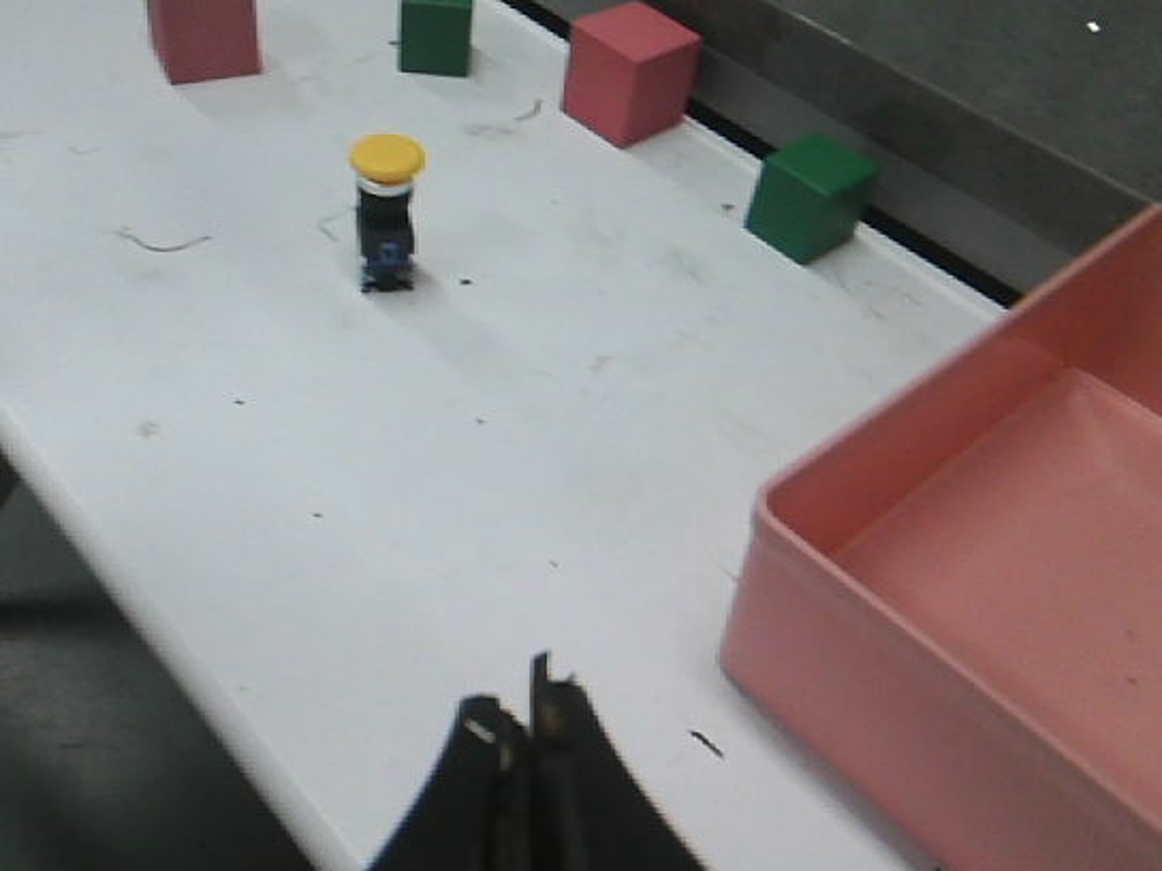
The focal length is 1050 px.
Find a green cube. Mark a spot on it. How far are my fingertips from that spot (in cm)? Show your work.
Where the fingertips would meet: at (533, 773), depth ≈ 11.7 cm
Green cube: at (814, 188), depth ≈ 58.7 cm
Ahead = object depth − fingertip depth = 58.7 − 11.7 = 47.0 cm
Right of the fingertips ≈ 16.8 cm
Down from the fingertips ≈ -19.7 cm
Distance = √(ahead² + right² + down²) = √(47.0² + 16.8² + (-19.7)²) = 53.7 cm
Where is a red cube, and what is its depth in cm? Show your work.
Position in the image: (633, 60)
Edge pixels: (569, 61), (691, 86)
Size in pixels = √((691 − 569)² + (86 − 61)²) = 125 px
Actual size ≈ 8.0 cm
Distance from the camera = focal length × actual size / size in pixels = 1050 × 8.0 / 125 = 67.2 cm
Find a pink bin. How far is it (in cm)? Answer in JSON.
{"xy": [966, 607], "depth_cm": 46.6}
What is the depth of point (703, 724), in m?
0.424
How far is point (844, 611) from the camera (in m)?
0.350
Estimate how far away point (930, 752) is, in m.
0.356
